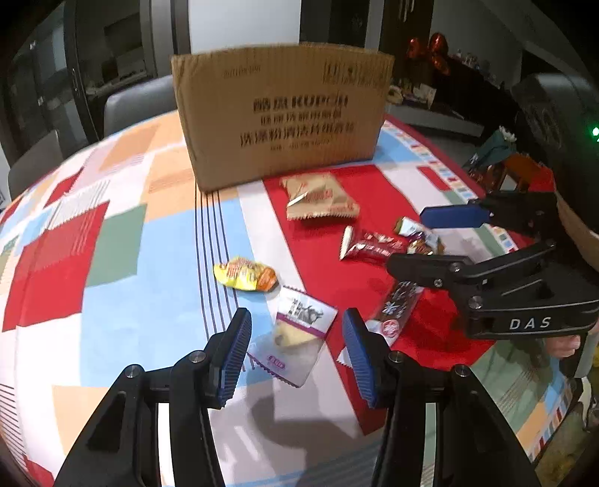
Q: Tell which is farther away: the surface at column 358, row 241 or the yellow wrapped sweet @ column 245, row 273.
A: surface at column 358, row 241
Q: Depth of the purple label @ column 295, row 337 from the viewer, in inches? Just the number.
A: 5.6
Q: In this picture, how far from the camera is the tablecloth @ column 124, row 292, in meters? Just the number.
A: 0.162
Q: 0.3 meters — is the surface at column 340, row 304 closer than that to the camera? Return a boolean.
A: true
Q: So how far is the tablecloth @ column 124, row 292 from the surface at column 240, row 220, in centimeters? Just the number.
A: 13.2
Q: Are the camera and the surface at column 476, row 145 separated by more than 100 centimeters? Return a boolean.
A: true
